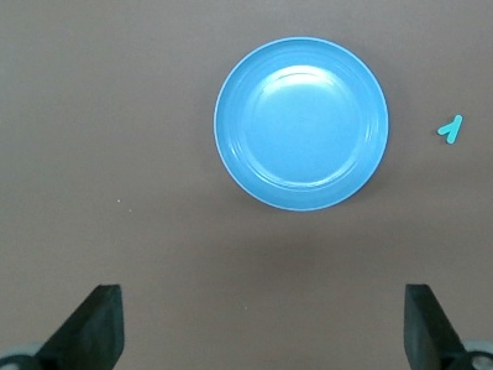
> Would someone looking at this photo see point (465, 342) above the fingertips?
No
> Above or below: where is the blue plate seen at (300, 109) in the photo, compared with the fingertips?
Above
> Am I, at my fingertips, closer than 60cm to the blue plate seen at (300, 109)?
Yes
